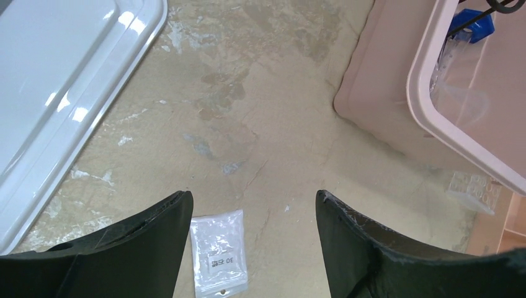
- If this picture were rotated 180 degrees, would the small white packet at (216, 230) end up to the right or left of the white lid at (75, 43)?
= left
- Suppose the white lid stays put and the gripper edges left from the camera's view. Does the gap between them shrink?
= yes
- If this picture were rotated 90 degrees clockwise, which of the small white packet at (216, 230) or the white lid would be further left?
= the small white packet
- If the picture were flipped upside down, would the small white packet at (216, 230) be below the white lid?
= no
